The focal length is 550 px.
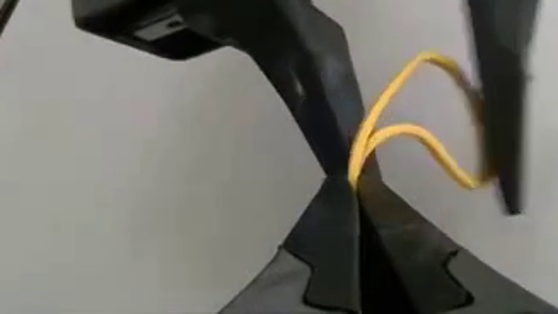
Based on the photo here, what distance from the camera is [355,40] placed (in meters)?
0.298

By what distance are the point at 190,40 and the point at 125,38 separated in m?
0.022

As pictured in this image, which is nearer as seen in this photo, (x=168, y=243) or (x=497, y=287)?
(x=497, y=287)

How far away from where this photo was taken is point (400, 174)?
239 millimetres

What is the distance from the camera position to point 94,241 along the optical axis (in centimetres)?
26.6

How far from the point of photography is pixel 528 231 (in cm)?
20.9

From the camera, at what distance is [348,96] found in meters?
0.146

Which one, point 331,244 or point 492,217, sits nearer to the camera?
point 331,244

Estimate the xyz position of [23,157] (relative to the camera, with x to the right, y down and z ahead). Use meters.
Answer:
(-0.142, 0.000, 0.316)

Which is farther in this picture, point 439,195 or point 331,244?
point 439,195

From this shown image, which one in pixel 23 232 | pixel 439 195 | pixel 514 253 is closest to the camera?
pixel 514 253

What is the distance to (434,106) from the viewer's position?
10.06 inches

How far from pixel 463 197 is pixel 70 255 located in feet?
0.584

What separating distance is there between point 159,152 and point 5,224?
0.085 meters

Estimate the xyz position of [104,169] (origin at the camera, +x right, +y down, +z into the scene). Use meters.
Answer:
(-0.089, 0.006, 0.293)

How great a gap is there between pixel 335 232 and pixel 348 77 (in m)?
0.077

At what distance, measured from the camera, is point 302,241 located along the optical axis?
0.078 meters

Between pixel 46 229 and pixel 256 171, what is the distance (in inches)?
4.25

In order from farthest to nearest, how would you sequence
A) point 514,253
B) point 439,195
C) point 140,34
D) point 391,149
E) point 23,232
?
1. point 23,232
2. point 391,149
3. point 439,195
4. point 514,253
5. point 140,34

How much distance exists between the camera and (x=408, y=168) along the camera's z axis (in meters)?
0.240

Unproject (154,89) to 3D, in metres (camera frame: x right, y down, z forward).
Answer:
(-0.071, -0.039, 0.320)

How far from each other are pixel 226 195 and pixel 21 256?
10.3 centimetres

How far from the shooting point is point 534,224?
21.0 cm
